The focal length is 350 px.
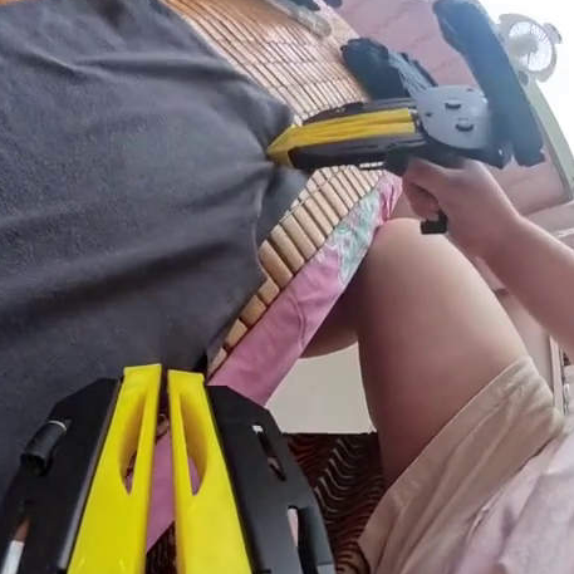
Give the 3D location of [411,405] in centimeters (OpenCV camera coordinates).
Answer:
(11.4, 9.6, 30.0)

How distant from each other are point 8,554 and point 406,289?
0.38m

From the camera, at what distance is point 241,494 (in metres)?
0.07

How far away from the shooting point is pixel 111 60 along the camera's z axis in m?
0.21

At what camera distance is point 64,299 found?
0.432ft

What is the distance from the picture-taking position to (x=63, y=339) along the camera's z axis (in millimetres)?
125

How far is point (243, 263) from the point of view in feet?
0.70

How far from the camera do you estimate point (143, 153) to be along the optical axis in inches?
7.64

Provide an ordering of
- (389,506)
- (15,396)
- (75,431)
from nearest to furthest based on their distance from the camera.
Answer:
(75,431), (15,396), (389,506)

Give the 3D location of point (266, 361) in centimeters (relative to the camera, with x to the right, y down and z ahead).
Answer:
(-1.2, 4.7, 22.4)

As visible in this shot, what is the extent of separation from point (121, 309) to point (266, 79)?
309 mm

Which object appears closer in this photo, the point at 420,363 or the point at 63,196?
the point at 63,196

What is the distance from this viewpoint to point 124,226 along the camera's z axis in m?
0.17

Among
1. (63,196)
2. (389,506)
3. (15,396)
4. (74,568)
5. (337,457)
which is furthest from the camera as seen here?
(337,457)

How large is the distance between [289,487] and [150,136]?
0.21m

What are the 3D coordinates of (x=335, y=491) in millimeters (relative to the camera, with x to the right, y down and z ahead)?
(57, 187, 303)

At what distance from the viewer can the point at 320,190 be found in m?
0.33

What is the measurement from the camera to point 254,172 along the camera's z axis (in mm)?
259

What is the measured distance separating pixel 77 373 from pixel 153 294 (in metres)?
0.06

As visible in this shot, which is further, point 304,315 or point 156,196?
point 304,315

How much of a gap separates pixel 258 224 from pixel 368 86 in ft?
1.60

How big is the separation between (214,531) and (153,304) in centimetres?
12.2

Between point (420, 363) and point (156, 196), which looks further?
point (420, 363)
